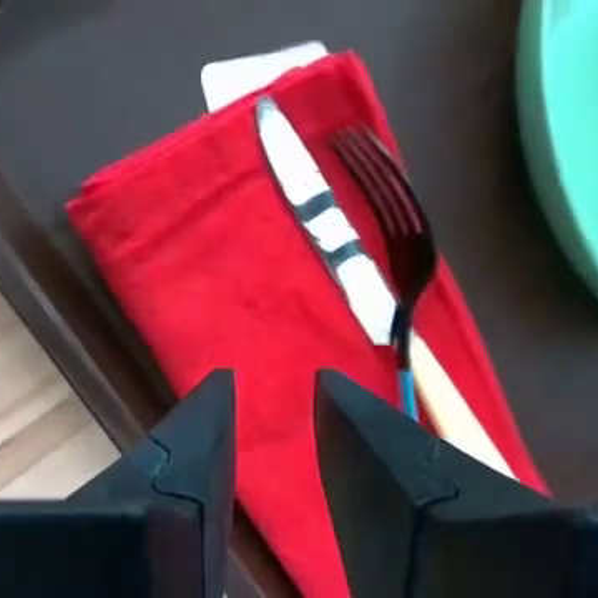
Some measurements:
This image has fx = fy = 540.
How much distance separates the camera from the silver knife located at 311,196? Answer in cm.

The camera is 20.0 cm from the silver knife located at 311,196.

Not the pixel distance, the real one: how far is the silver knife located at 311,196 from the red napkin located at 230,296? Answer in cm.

Approximately 4.8 cm.

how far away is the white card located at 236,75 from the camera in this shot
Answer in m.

Somewhere near 0.205 m.

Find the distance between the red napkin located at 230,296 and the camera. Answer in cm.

19.4 cm or so.

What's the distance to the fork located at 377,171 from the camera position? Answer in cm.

It's about 20.5 cm away.

